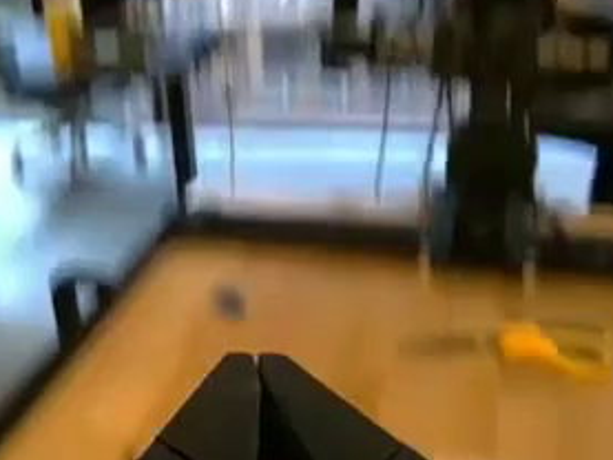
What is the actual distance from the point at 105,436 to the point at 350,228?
0.414 meters

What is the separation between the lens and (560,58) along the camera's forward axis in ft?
1.906

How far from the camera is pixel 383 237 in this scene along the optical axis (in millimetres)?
861

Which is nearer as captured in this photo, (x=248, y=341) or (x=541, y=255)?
(x=248, y=341)

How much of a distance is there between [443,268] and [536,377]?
0.196m

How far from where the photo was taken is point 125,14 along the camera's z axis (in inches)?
83.65

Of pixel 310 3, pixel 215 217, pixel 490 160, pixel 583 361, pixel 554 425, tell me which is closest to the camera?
pixel 554 425

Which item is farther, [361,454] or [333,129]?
[333,129]

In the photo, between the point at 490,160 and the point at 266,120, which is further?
the point at 266,120

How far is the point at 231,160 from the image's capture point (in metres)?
3.302

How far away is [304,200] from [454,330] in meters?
0.316

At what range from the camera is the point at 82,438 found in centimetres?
57.2

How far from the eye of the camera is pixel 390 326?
722 millimetres

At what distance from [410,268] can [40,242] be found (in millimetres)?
2329

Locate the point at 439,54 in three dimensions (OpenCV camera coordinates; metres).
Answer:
(0.102, -0.139, 0.601)

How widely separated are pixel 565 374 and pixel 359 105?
3.035 m

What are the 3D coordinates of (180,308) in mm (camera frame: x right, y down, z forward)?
(-136, 84, 755)

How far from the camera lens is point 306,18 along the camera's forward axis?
3.443m

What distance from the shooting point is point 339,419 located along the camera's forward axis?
0.266ft

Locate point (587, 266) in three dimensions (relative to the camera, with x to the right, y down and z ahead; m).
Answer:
(0.289, 0.040, 0.802)

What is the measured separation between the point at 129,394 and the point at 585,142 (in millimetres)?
746

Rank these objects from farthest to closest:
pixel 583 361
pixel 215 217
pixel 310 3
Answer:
pixel 310 3, pixel 215 217, pixel 583 361

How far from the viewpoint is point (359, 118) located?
11.876 ft
